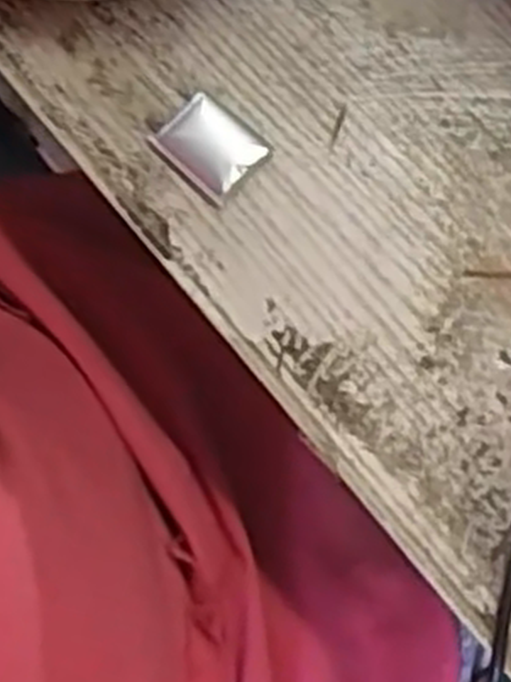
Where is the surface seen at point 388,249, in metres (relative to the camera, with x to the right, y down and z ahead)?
(0.051, -0.035, 0.389)

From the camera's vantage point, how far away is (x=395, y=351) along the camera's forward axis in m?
0.38

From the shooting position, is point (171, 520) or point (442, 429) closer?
point (442, 429)

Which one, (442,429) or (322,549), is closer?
(442,429)

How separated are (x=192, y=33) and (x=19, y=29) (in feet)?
0.23

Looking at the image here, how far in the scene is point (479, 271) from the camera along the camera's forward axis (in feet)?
1.26

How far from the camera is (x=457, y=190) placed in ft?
1.28

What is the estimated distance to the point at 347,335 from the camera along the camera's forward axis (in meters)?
0.39

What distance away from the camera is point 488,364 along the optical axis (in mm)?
379

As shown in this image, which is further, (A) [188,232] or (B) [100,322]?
(B) [100,322]

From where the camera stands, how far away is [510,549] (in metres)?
0.37

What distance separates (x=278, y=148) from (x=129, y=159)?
58 millimetres

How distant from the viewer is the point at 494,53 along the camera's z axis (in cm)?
39.3

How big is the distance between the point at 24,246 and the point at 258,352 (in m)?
0.20

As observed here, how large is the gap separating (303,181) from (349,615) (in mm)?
225

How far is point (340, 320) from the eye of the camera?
387mm

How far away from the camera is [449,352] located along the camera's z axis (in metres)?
0.38

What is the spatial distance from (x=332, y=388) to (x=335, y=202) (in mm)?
71

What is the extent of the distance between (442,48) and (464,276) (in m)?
0.09

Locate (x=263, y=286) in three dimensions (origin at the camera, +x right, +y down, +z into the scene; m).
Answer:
(0.003, -0.021, 0.393)

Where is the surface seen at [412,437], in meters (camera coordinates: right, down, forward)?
(0.057, 0.035, 0.379)
